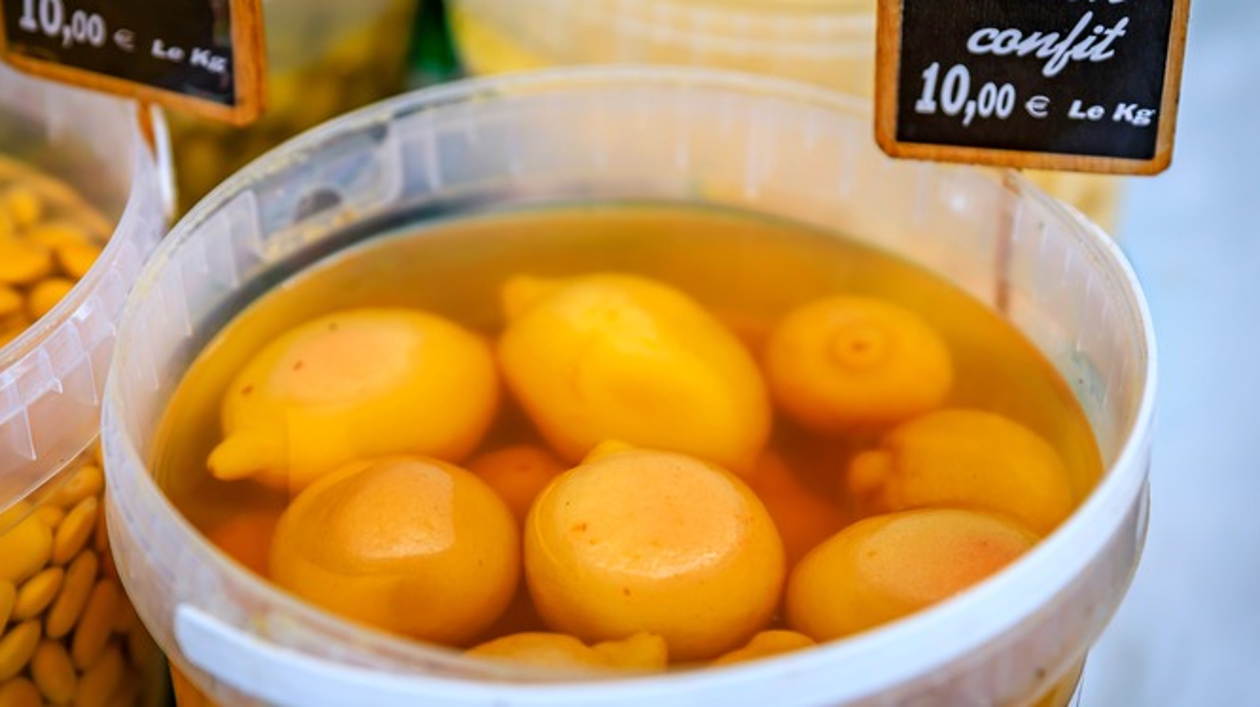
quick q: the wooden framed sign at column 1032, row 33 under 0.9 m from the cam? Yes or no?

yes

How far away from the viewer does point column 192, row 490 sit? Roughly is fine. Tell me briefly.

Depth: 0.51 m.

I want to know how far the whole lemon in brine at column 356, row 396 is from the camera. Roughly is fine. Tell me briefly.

The whole lemon in brine at column 356, row 396 sits about 0.52 m away.

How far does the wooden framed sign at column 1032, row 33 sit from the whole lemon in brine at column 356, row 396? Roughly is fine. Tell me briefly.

Somewhere around 0.17 m.

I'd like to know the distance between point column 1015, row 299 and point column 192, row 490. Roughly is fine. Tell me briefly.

It comes to 0.20 m.

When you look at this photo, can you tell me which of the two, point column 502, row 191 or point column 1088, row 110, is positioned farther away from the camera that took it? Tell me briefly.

Point column 502, row 191, it's more distant.

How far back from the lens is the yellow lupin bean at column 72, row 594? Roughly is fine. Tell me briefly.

I'd estimate 0.51 m.

